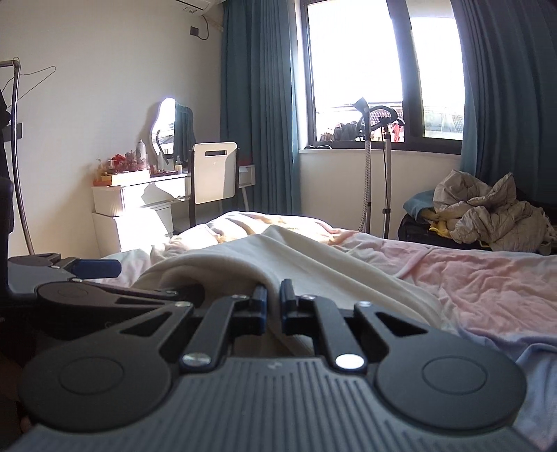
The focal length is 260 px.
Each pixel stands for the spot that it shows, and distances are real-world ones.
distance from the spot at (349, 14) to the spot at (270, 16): 0.65 m
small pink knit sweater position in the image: no small pink knit sweater in view
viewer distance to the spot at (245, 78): 1.91 m
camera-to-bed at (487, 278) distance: 0.37 m
